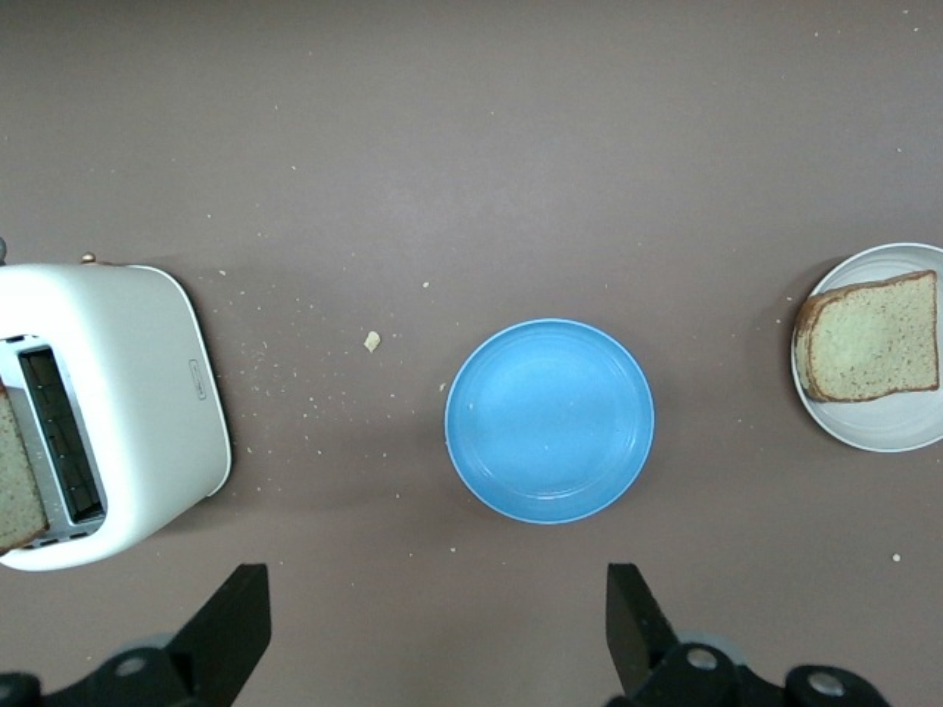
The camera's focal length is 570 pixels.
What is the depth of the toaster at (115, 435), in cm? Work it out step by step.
Physical span ~ 22.3 cm
Edge pixels: (115, 265), (115, 553)
Apparent span = 553 - 265 = 288 px
Distance = focal length * physical span / apparent span = 570 * 22.3 / 288 = 44.1 cm
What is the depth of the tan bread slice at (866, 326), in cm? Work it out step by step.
Physical span ~ 10.9 cm
Edge pixels: (860, 284), (878, 397)
Apparent span = sqrt((878 - 860)**2 + (397 - 284)**2) = 114 px
Distance = focal length * physical span / apparent span = 570 * 10.9 / 114 = 54.5 cm
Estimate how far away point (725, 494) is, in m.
0.573
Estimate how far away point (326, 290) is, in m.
0.548
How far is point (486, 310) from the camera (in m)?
0.552
